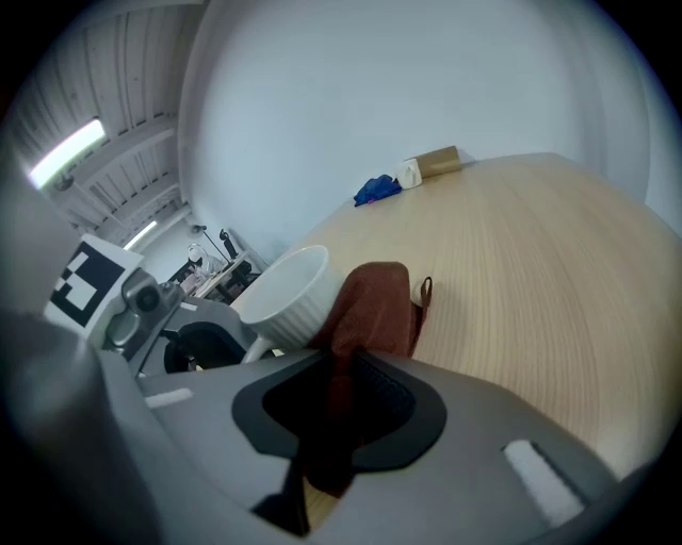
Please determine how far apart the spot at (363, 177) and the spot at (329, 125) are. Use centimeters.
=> roughly 33.2 cm
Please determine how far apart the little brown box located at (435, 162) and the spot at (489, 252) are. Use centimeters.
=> roughly 52.6 cm
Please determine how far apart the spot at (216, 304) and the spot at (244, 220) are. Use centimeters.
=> roughly 221.3 cm
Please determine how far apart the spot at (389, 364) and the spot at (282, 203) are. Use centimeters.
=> roughly 147.0 cm
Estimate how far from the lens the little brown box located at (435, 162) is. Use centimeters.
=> roughly 48.3 cm
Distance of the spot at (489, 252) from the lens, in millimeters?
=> roughly 160 mm
